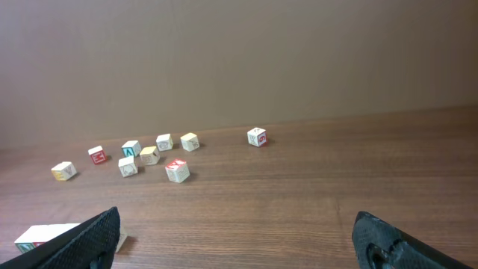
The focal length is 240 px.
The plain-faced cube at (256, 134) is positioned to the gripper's right.
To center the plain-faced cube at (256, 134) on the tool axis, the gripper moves 4.0 centimeters right and 14.7 centimeters down.
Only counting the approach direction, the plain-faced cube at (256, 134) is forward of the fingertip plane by 40.1 centimeters.
